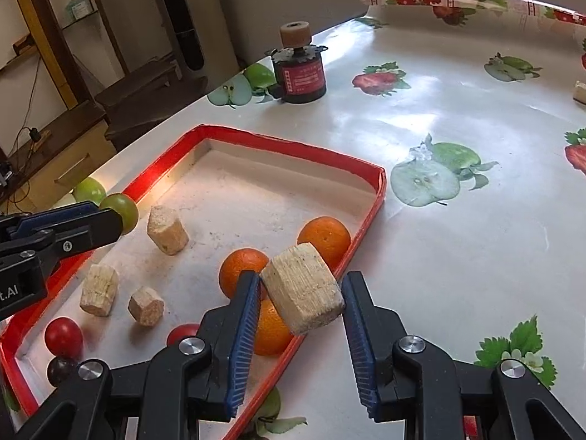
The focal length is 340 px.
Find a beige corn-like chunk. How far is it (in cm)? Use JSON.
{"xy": [302, 297], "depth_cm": 10.8}
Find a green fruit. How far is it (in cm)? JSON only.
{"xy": [123, 211], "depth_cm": 17.8}
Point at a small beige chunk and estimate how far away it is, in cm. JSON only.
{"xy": [581, 92], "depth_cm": 30.4}
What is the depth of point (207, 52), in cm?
185.4
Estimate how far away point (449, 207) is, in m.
0.25
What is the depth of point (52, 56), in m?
1.44
